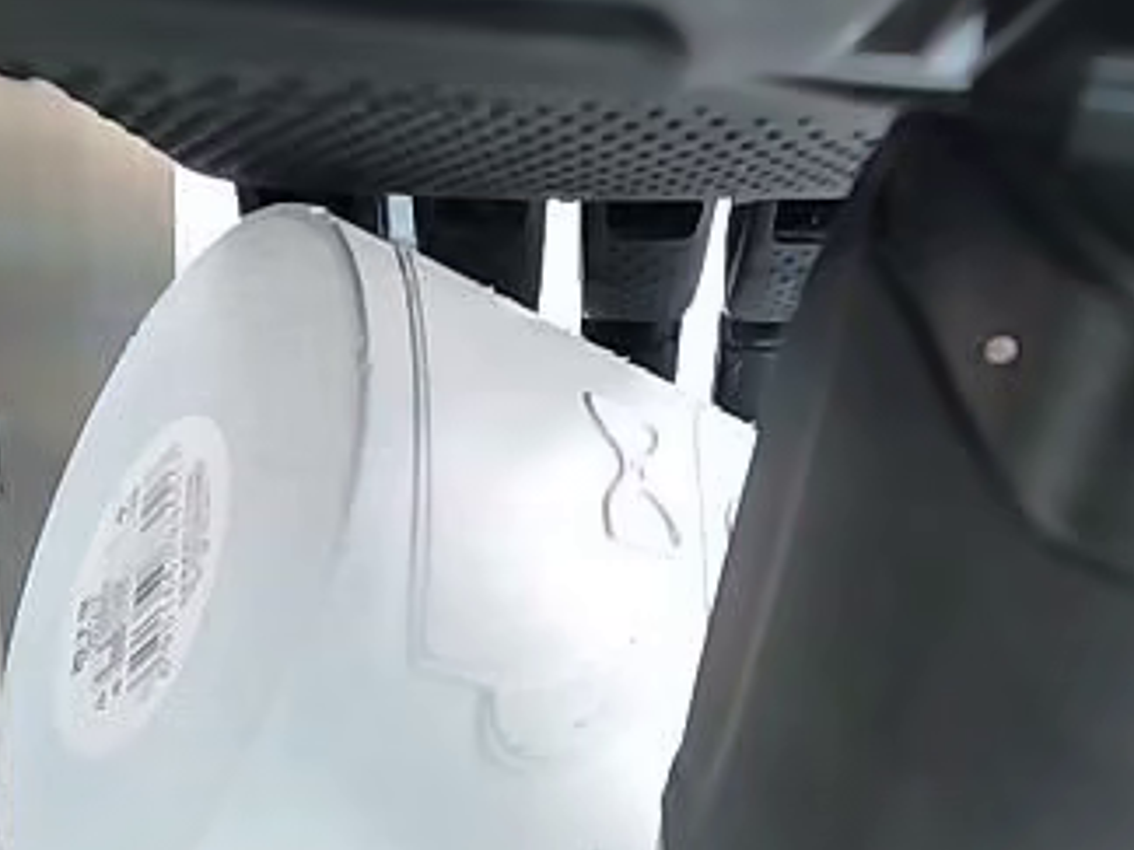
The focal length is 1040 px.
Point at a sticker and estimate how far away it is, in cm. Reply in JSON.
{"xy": [155, 550], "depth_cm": 9.6}
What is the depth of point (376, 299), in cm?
8.7
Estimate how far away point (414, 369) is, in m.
0.085
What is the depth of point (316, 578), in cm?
7.8
